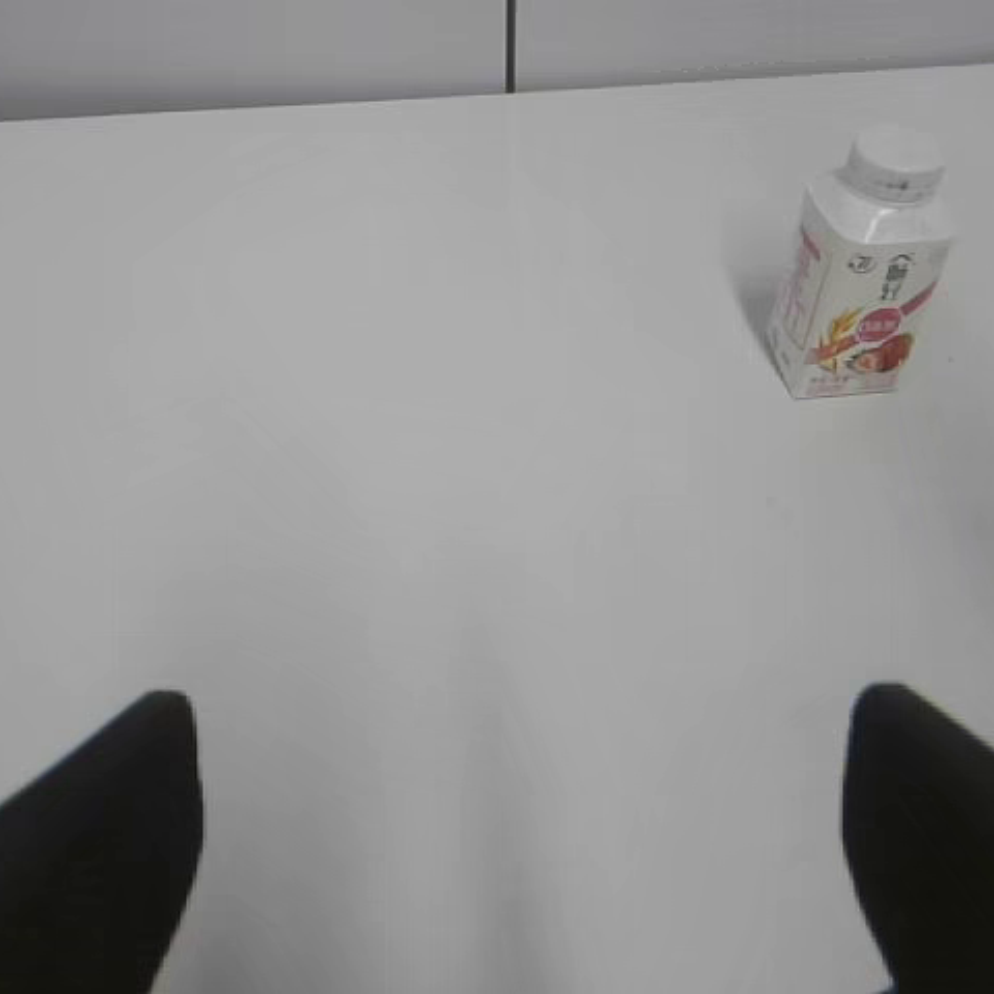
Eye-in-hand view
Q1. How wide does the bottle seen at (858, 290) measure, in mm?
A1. Around 58 millimeters across.

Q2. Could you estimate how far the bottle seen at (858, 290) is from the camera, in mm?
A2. 429 millimeters, roughly.

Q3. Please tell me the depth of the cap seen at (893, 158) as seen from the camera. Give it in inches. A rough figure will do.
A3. Close to 16 inches.

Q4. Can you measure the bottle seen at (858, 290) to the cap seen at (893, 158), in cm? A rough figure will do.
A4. Best guess: 5 centimeters.

